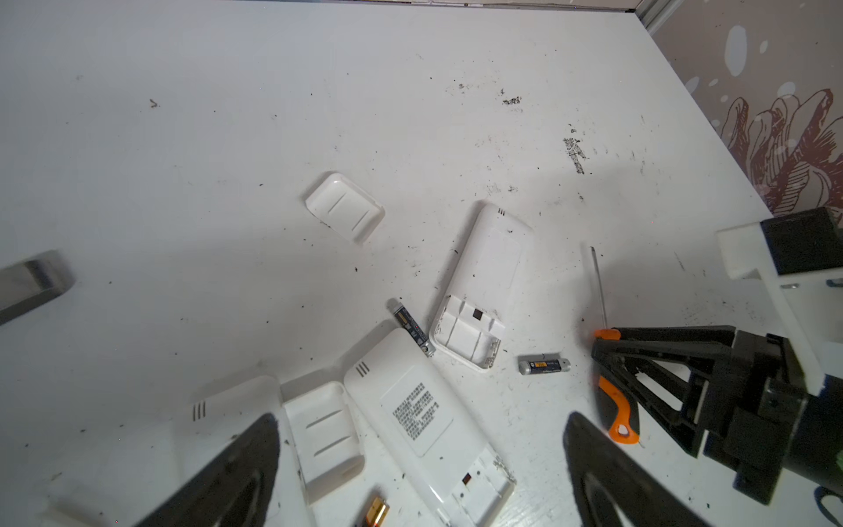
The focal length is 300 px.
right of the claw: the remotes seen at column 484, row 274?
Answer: Yes.
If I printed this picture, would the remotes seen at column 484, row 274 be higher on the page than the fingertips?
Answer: Yes.
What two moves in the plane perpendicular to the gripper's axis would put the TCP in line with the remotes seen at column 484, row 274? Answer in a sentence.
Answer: Move the gripper 5.4 cm to the right and 3.0 cm down.
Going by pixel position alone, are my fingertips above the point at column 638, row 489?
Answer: Yes.
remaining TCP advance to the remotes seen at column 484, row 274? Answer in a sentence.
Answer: The remotes seen at column 484, row 274 lies ahead of the gripper tips, along the gripper axis, by 14.5 cm.
